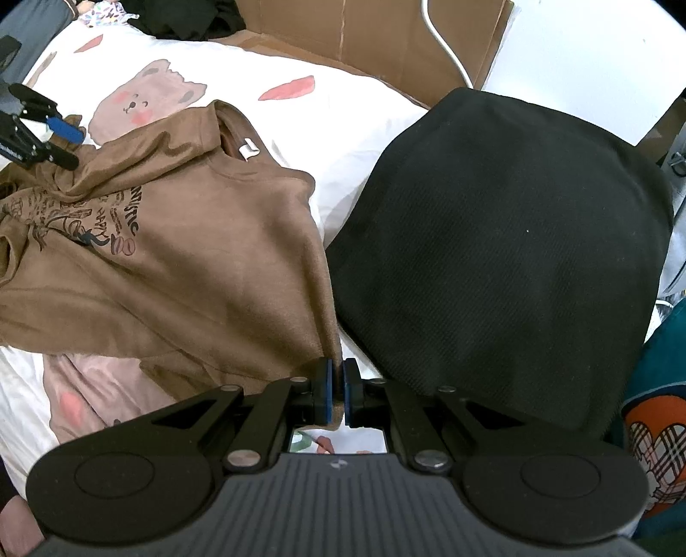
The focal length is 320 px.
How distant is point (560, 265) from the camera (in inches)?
7.16

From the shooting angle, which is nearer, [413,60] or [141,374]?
[141,374]

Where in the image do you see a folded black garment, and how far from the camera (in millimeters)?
[506,257], 189 millimeters

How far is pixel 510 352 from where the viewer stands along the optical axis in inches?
7.20

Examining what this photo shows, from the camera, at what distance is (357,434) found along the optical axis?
226 millimetres

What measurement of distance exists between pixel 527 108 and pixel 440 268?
20.3cm

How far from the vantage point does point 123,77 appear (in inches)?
15.41

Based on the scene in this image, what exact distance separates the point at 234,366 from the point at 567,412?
0.23 m

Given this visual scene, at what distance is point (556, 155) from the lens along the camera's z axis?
0.647ft

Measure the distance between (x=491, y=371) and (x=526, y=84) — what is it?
1.102 ft

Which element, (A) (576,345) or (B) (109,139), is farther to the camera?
(B) (109,139)

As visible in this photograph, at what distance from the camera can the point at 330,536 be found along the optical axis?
38 mm

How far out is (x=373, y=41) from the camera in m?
0.36

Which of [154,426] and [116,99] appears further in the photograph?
[116,99]

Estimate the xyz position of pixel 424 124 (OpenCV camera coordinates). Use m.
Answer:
(0.065, -0.129, 0.217)

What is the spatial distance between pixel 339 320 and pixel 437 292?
8.0 centimetres

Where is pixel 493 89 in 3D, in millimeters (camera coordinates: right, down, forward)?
(192, -255, 309)

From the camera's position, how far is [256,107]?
35.8 cm
